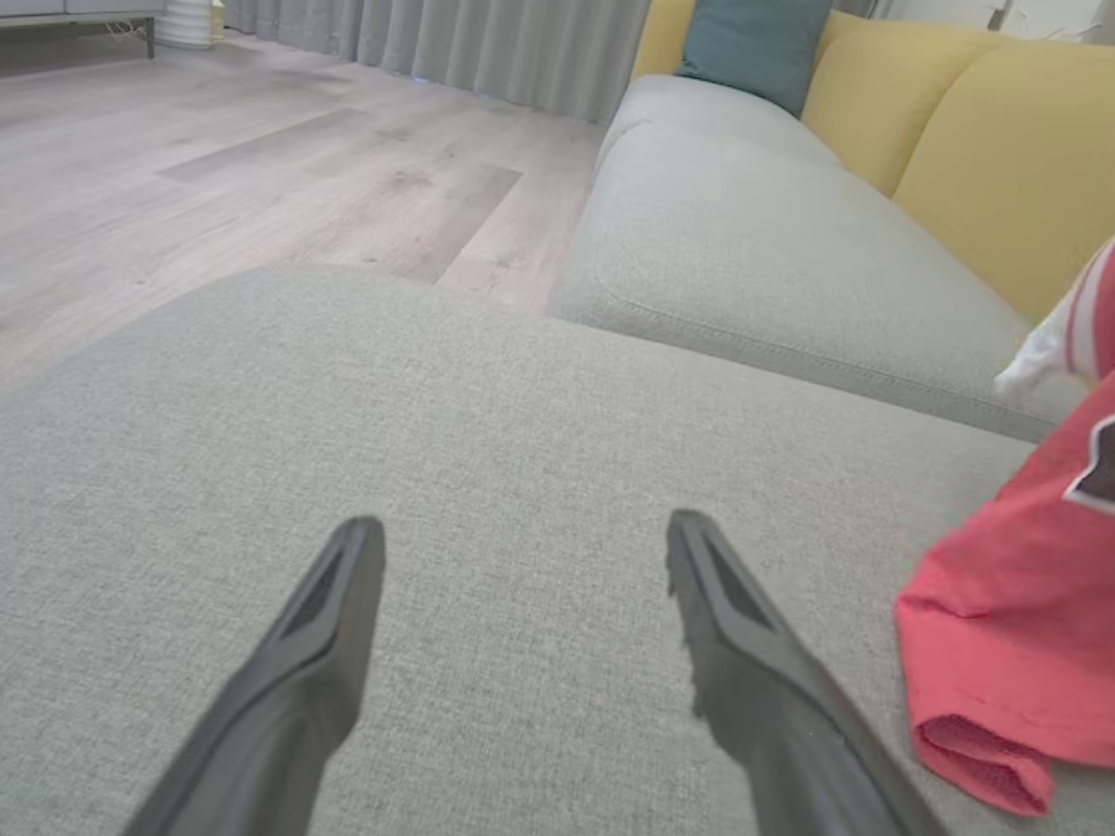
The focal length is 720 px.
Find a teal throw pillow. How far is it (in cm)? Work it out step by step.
Pixel: (760, 13)
Edge pixels: (694, 15), (814, 50)
Apparent span = √((814 - 694)² + (50 - 15)²) = 125 px
Physical span ≈ 42.2 cm
Depth = focal length × physical span / apparent span = 720 × 42.2 / 125 = 243.1 cm
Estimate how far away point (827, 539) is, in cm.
31.8
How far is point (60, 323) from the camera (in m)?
1.036
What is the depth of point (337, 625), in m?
0.083
